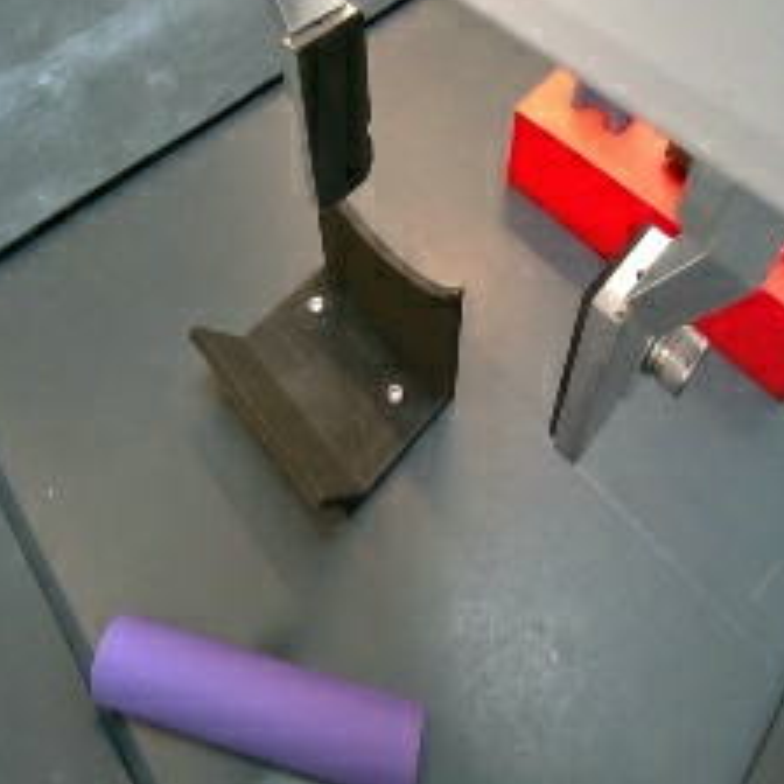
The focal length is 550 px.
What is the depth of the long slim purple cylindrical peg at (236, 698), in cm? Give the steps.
Real size ≈ 14.9 cm
Endpoints: (96, 653), (419, 757)
Apparent size = √((419 - 96)² + (757 - 653)²) = 339 px
Depth = focal length × real size / apparent size = 550 × 14.9 / 339 = 24.2 cm
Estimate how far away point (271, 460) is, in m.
0.325
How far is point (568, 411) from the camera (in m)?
0.128
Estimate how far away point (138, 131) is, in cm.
42.9
